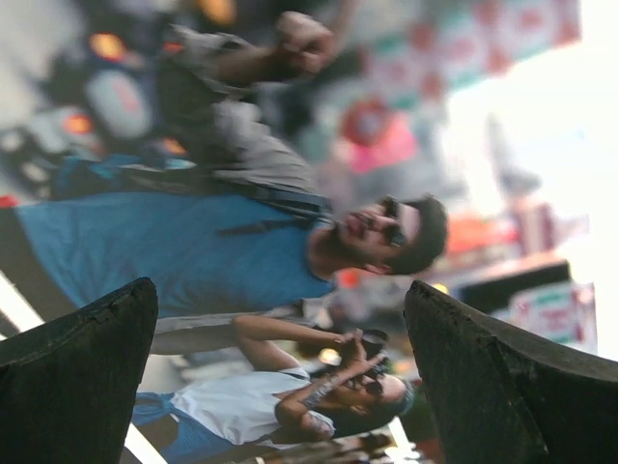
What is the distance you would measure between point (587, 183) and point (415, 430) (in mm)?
166

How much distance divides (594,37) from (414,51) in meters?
0.06

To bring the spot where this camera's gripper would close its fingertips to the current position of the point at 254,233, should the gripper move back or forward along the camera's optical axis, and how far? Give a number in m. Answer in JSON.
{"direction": "forward", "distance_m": 0.036}

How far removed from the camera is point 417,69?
149mm

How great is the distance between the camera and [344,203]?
177 mm

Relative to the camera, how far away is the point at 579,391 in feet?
0.21

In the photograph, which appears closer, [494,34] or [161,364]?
[494,34]

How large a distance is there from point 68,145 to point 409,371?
198mm

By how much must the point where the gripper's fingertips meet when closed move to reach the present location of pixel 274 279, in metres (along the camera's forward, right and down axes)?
(0.049, -0.006, 0.003)

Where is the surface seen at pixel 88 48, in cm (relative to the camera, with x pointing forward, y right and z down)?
(14.6, -8.0, -6.6)

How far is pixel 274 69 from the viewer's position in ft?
0.49

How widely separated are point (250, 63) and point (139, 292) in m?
0.09

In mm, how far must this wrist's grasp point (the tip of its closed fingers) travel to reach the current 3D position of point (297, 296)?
55

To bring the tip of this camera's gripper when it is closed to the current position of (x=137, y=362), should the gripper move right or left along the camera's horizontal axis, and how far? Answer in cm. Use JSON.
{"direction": "left", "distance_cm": 4.3}

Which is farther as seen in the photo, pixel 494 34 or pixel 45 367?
pixel 494 34

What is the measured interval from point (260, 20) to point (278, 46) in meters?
0.01

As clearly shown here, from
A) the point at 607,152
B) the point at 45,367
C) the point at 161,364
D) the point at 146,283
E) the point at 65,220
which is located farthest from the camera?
the point at 161,364

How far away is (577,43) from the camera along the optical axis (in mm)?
144

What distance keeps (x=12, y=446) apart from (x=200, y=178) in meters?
0.12

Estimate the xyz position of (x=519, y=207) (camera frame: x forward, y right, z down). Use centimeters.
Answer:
(17.5, 8.6, -1.0)

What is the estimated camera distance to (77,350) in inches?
3.53

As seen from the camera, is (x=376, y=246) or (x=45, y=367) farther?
(x=376, y=246)

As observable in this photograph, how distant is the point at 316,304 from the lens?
0.20m

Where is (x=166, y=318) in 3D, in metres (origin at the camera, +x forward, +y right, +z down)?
(0.212, -0.074, 0.045)

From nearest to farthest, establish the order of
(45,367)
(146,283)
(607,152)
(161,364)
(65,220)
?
1. (45,367)
2. (146,283)
3. (607,152)
4. (65,220)
5. (161,364)

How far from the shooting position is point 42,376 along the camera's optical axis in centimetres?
7.7

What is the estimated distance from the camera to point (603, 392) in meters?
0.06
